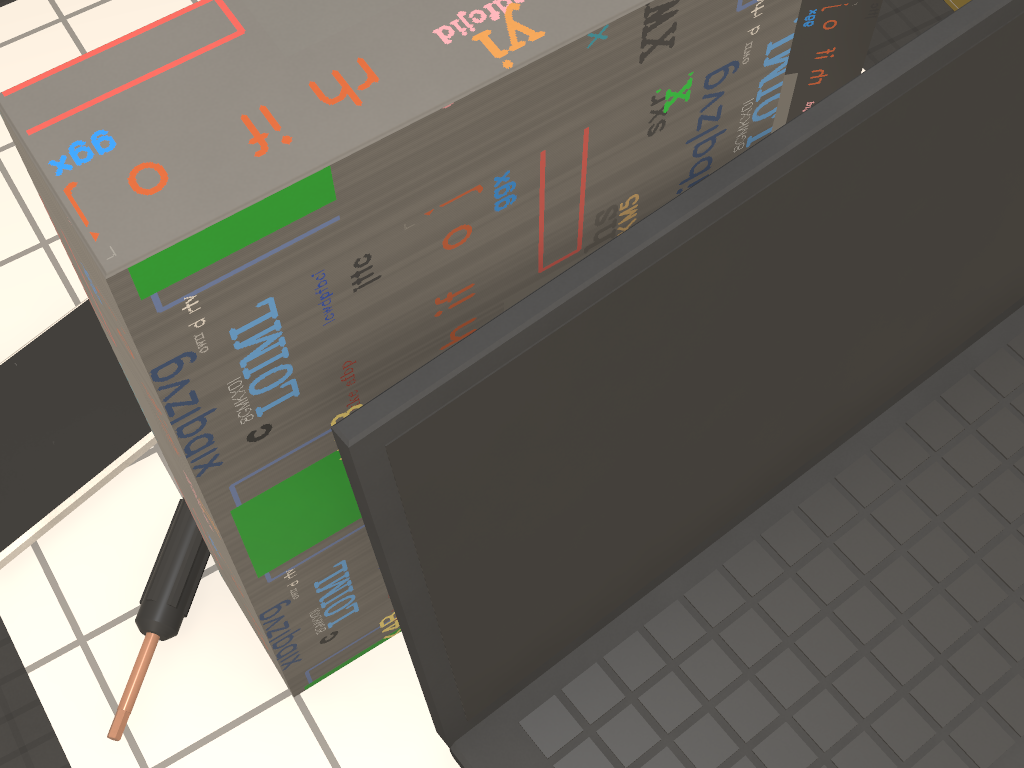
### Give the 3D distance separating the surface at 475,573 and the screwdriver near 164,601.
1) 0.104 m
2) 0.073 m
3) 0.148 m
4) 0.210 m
3

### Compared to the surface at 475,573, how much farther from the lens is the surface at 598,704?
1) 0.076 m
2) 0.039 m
1

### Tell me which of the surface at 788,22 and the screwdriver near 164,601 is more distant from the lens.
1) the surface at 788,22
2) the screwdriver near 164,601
2

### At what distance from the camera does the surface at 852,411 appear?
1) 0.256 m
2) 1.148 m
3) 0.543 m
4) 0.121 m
3

